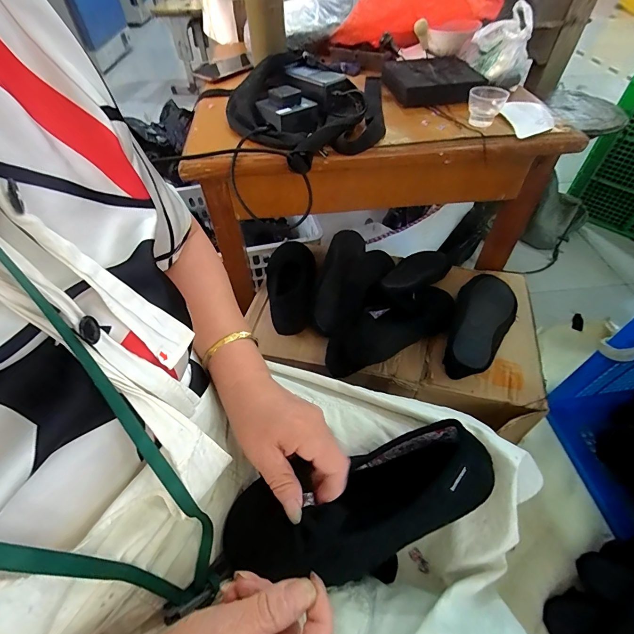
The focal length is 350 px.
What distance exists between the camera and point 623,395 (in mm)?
831

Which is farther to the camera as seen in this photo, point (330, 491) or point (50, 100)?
point (330, 491)

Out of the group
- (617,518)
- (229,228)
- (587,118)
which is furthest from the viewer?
(587,118)

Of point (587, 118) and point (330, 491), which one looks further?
point (587, 118)

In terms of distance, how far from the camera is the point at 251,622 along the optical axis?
8.36 inches

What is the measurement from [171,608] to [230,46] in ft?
3.69

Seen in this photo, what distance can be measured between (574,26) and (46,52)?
4.682 ft

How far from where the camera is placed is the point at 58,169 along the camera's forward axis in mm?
183

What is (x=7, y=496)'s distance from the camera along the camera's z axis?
151 millimetres

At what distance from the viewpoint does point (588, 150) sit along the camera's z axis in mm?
1147

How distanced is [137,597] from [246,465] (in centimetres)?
12.8

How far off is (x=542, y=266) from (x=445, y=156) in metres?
0.83

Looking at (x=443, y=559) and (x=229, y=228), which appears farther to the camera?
(x=229, y=228)

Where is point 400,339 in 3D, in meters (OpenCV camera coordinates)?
(0.137, 0.038, 0.571)

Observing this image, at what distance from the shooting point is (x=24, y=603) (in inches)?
6.29

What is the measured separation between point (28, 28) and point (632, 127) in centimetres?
139.3

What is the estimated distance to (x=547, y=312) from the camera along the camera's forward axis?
1.09 metres

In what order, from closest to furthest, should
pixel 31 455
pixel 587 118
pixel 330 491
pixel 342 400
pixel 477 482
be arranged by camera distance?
pixel 31 455
pixel 330 491
pixel 477 482
pixel 342 400
pixel 587 118

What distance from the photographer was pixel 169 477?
0.22m

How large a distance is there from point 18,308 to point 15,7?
0.15 meters

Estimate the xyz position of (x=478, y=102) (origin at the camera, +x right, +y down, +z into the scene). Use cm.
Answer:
(24.4, -32.3, 52.4)

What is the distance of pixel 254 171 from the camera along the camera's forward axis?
1.749 feet

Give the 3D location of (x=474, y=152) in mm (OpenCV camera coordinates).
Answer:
(239, -249, 526)
